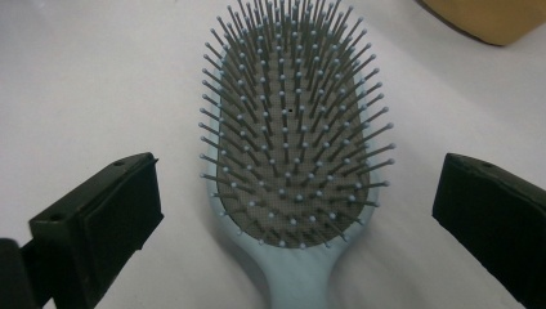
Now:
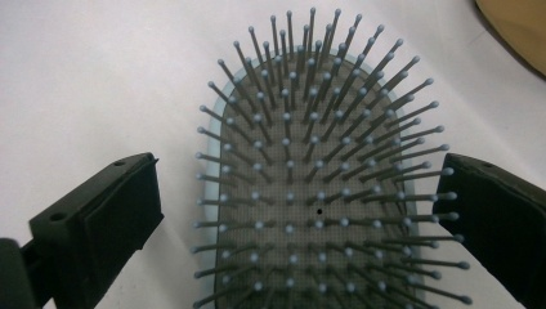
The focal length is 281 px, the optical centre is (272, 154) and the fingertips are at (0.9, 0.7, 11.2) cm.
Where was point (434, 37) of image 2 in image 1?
[382, 14]
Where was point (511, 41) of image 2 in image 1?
[440, 11]
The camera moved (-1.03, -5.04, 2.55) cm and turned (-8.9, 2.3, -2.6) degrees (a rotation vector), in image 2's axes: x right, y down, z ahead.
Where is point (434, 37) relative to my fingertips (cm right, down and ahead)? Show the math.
Same point in image 1: (382, 14)
Lens distortion: small
Corrected for the turn = (382, 14) rotated by (8.9, -2.3, 2.6) degrees = (387, -37)
Parallax in y = -37 - 37 = -74 px
Pixels from centre = -37 - 154 = -191 px
Depth = (focal length * move down - pixels from centre * move ahead) / parallax = (281 * (-5.04) - (-191) * 2.55) / (-74) = (-1416.24 - (-487.05)) / (-74) = -929.19 / (-74) = 12.6 cm
Right of the camera = (x - centre x) * depth / focal length = (434 - 272) * 12.6 / 281 = 7.3 cm
Down from the camera = (y - centre y) * depth / focal length = (37 - 154) * 12.6 / 281 = -5.2 cm
From the fingertips = (right, down, depth) - fingertips = (7.3, -5.2, 12.6) - (0.9, 0.7, 11.2) = (6.4, -5.9, 1.4) cm
Between the fingers? no
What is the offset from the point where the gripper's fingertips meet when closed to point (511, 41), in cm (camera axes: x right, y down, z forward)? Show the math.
Same point in image 1: (440, 11)
Lens distortion: small
Corrected for the turn = (440, 11) rotated by (8.9, -2.3, 2.6) degrees = (448, -36)
Parallax in y = -36 - 41 = -77 px
Pixels from centre = -36 - 154 = -190 px
Depth = (focal length * move down - pixels from centre * move ahead) / parallax = (281 * (-5.04) - (-190) * 2.55) / (-77) = (-1416.24 - (-484.5)) / (-77) = -931.74 / (-77) = 12.1 cm
Right of the camera = (x - centre x) * depth / focal length = (511 - 272) * 12.1 / 281 = 10.3 cm
Down from the camera = (y - centre y) * depth / focal length = (41 - 154) * 12.1 / 281 = -4.9 cm
From the fingertips = (right, down, depth) - fingertips = (10.3, -4.9, 12.1) - (0.9, 0.7, 11.2) = (9.4, -5.6, 0.9) cm
Between the fingers? no
